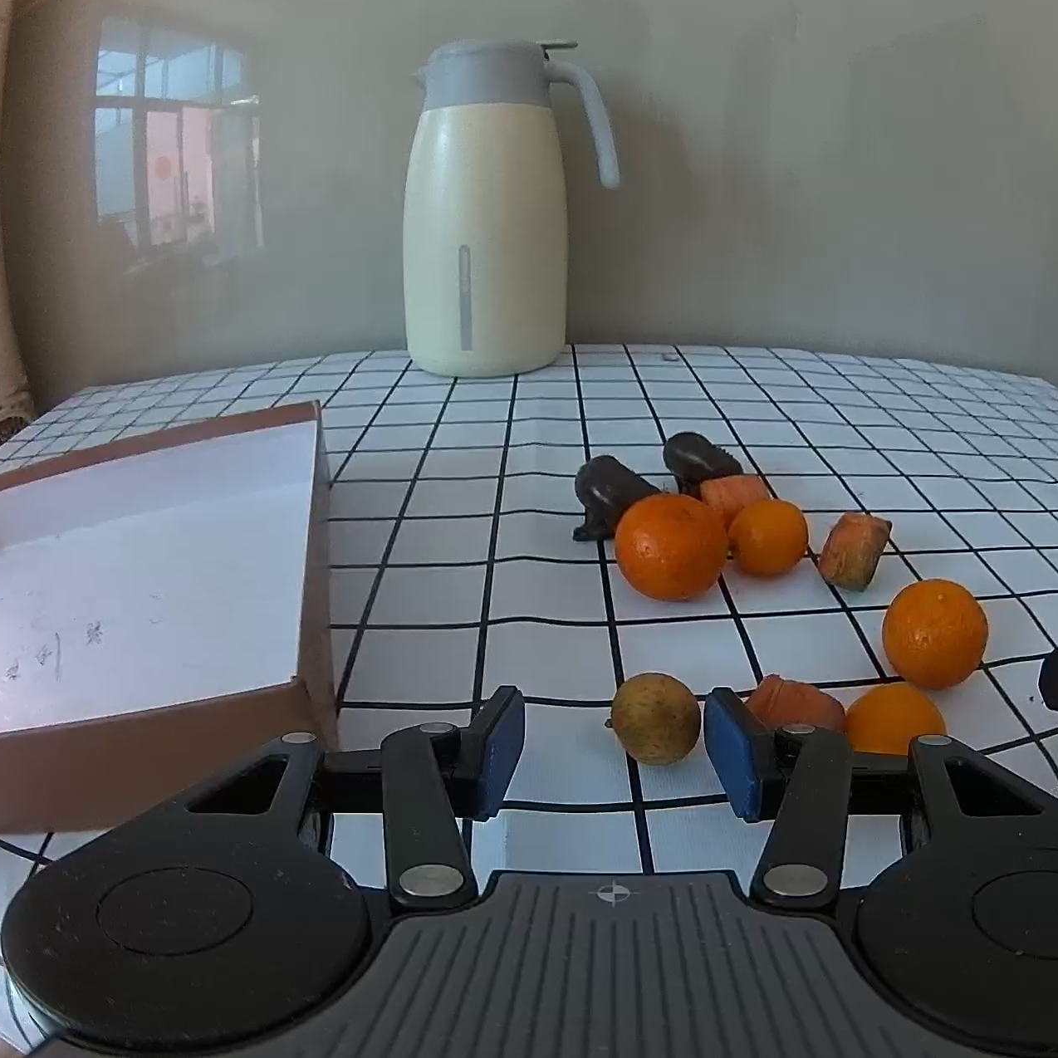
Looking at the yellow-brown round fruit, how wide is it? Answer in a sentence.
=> The yellow-brown round fruit measures 2.7 centimetres across.
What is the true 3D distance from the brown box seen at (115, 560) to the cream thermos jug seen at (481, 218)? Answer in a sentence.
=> In the real scene, the brown box and the cream thermos jug are separated by 32.5 centimetres, point to point.
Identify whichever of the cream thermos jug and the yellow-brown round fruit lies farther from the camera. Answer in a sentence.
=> Given the cream thermos jug and the yellow-brown round fruit, the farther one from the lens is the cream thermos jug.
